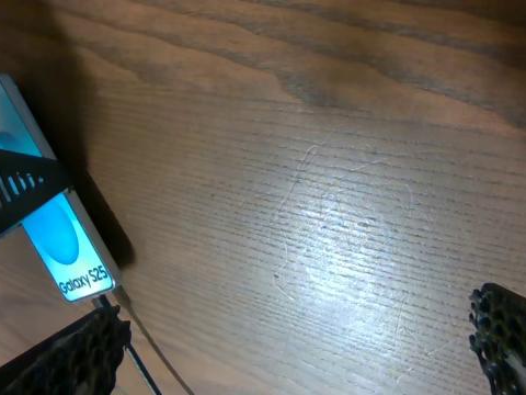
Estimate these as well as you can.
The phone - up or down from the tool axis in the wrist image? Up
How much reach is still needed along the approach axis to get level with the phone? Roughly 0.139 meters
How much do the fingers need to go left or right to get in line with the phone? Left: 0.174 meters
